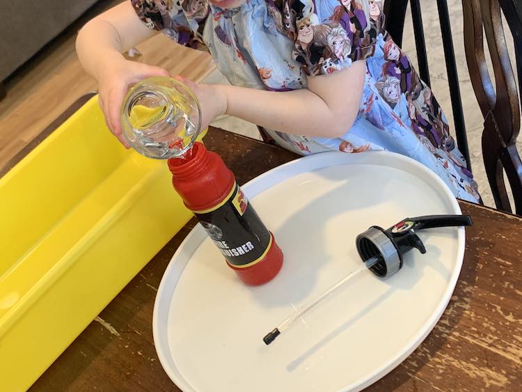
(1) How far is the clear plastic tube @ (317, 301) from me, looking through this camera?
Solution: It's about 83.5 cm away.
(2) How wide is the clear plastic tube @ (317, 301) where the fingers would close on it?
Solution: Approximately 0.5 cm.
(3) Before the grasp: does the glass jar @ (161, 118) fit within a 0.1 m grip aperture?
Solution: yep
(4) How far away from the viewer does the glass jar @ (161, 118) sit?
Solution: 77.2 cm from the camera.
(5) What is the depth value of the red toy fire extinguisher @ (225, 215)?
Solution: It's 81.2 cm away.
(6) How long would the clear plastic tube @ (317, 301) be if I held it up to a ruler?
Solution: About 14.2 cm.
